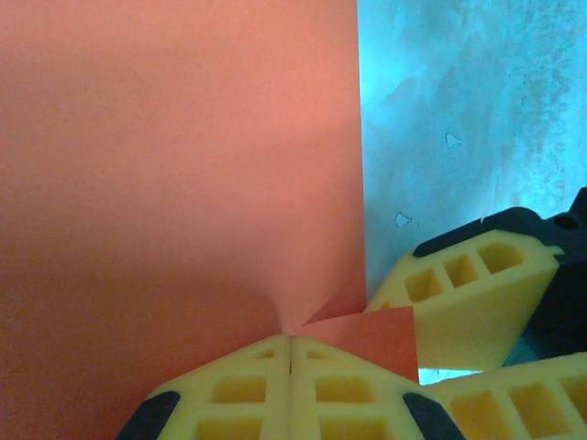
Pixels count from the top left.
[request] Which of these is closer to the viewer: the spot at pixel x=292, y=340 or the spot at pixel x=376, y=281?
A. the spot at pixel x=376, y=281
B. the spot at pixel x=292, y=340
[reply] B.
[request] Which of these is closer to the viewer: the spot at pixel x=140, y=46 or the spot at pixel x=238, y=348?
A. the spot at pixel x=238, y=348
B. the spot at pixel x=140, y=46
[reply] B.
[request] Which of these is closer to the viewer: the spot at pixel x=288, y=39 or the spot at pixel x=27, y=258?
A. the spot at pixel x=288, y=39
B. the spot at pixel x=27, y=258
[reply] B.
